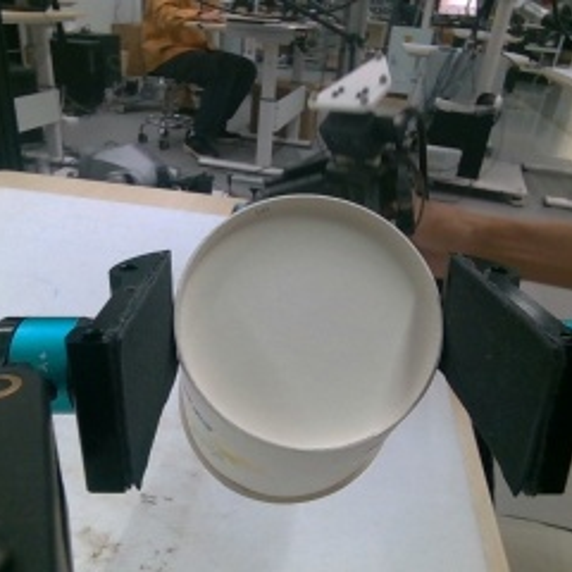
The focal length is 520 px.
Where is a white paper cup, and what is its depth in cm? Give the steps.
Pixel: (308, 306)
Endpoints: (179, 349), (439, 349)
Apparent span = 439 - 179 = 260 px
Real span ≈ 4.8 cm
Distance = focal length × real span / apparent span = 520 × 4.8 / 260 = 9.6 cm
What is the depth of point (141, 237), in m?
0.533
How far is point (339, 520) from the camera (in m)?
0.256
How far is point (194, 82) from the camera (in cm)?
290.2
